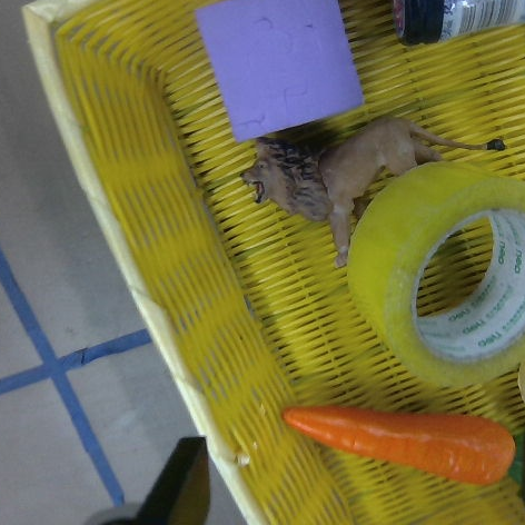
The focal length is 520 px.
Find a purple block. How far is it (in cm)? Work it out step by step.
Pixel: (275, 43)
Endpoints: (215, 76), (346, 38)
Span in pixels = √((346 − 215)² + (76 − 38)²) = 136 px
Physical span ≈ 6.0 cm
Depth = focal length × physical span ÷ span in pixels = 520 × 6.0 ÷ 136 = 22.9 cm
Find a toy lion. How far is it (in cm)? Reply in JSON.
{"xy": [323, 188], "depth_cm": 27.1}
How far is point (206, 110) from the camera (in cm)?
29.1
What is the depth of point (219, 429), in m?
0.268
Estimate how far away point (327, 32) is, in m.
0.228
